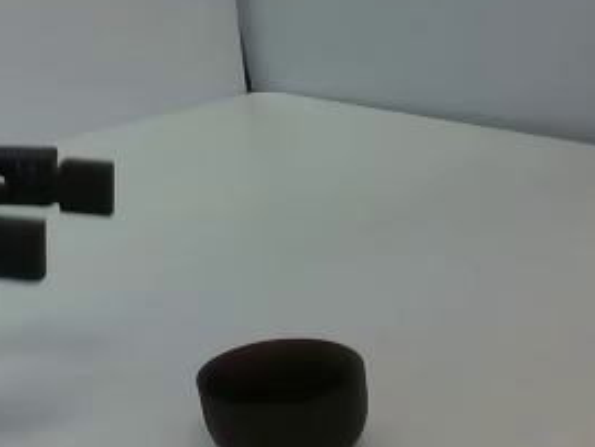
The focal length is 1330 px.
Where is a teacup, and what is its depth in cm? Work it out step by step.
Pixel: (285, 404)
Endpoints: (203, 410), (366, 410)
Apparent size = 366 - 203 = 163 px
Actual size ≈ 4.8 cm
Depth = focal length · actual size / apparent size = 1330 · 4.8 / 163 = 39.2 cm
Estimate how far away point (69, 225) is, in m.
0.700
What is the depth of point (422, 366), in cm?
46.4
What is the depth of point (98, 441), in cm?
44.0
